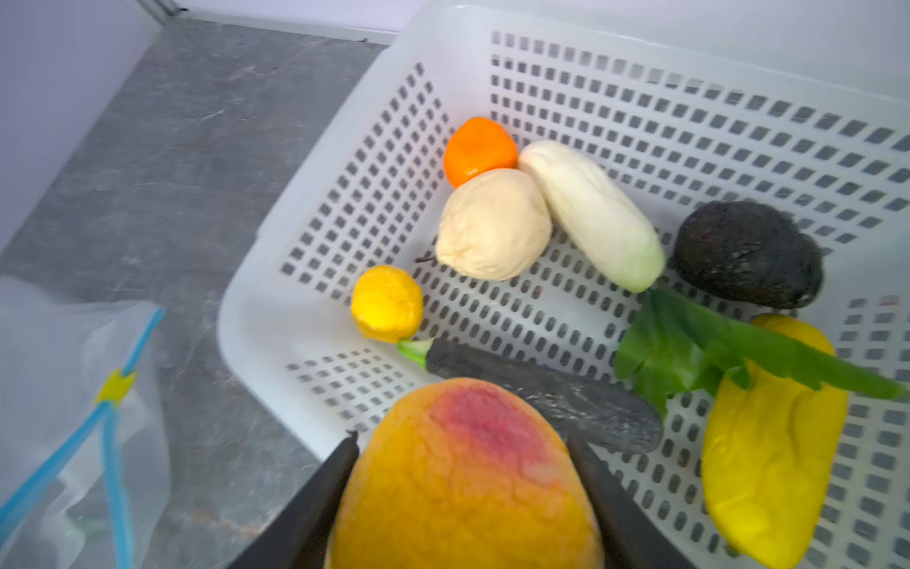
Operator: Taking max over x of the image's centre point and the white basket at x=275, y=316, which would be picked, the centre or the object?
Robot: the centre
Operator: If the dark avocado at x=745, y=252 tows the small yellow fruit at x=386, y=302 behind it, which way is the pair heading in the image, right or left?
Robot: right
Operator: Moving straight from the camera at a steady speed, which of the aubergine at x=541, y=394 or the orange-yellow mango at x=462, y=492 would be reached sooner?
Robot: the orange-yellow mango
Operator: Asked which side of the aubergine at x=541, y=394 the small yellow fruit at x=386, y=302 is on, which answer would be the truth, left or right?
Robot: left
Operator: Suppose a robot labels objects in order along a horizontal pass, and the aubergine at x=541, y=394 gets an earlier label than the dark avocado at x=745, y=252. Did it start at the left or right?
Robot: left
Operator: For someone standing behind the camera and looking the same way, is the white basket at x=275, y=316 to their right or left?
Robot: left
